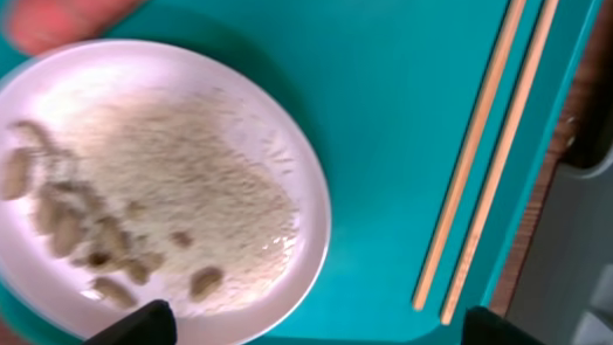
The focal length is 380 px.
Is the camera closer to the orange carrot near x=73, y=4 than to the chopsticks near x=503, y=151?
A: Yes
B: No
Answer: A
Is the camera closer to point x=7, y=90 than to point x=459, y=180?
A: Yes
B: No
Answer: A
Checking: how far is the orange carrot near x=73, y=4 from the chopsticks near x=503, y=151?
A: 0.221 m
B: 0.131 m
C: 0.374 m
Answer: A
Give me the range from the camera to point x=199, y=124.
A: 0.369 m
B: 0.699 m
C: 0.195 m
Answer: C
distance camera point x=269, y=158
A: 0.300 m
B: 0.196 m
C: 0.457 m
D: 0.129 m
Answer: B
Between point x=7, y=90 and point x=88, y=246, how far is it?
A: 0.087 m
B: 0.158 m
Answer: A
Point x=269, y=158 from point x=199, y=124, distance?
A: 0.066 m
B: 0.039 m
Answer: B
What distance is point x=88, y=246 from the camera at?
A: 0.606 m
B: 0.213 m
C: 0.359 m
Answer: B
